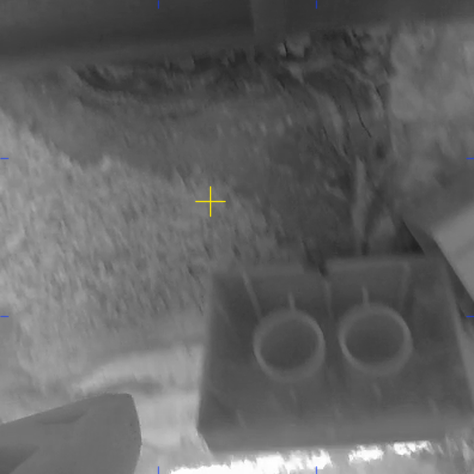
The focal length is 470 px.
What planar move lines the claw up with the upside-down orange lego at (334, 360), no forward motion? 0.2 inches right and 0.5 inches up, roughly.
